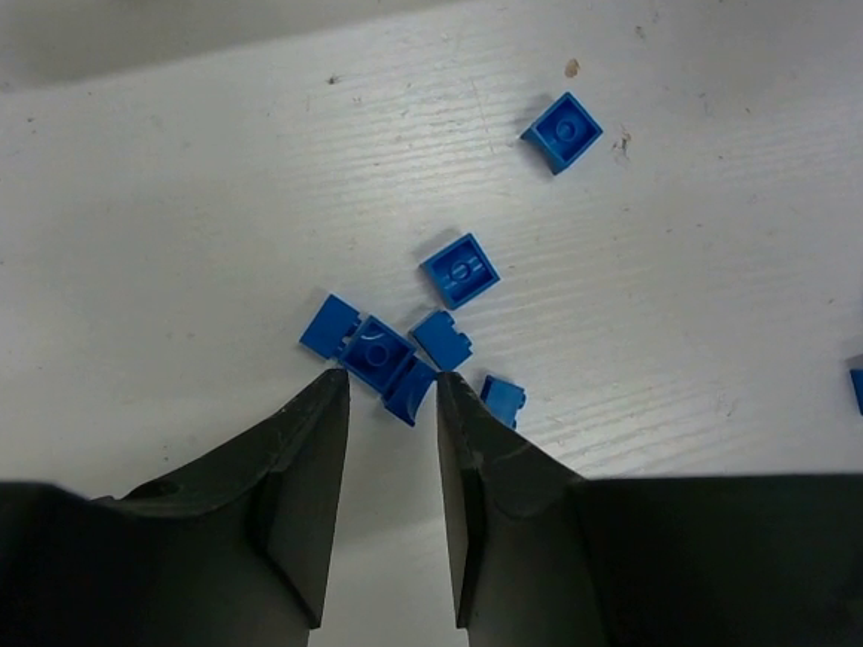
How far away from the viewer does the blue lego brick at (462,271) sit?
6.4 inches

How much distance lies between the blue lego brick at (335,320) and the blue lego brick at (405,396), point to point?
1.1 inches

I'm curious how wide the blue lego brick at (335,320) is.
0.4 inches

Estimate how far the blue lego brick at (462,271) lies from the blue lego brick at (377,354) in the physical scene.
1.3 inches

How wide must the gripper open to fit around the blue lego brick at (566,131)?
0.7 inches

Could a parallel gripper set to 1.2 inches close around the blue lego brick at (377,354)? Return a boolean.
true

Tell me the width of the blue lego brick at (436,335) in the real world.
0.4 inches

